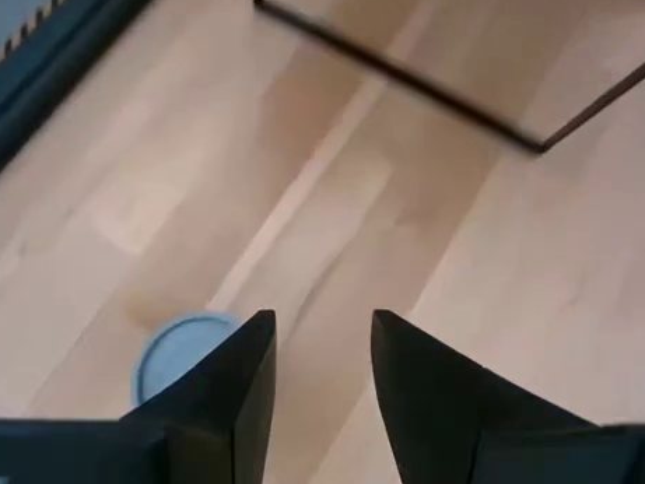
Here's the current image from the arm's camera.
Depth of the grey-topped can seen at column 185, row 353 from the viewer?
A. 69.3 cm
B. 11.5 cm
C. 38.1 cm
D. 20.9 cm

D

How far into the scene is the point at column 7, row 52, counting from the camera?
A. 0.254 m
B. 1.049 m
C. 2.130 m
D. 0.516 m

A

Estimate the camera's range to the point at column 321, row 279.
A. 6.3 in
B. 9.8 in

B

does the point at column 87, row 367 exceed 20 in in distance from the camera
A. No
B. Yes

A

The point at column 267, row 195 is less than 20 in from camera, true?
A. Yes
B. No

A

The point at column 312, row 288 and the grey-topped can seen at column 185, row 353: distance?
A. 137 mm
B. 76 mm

B

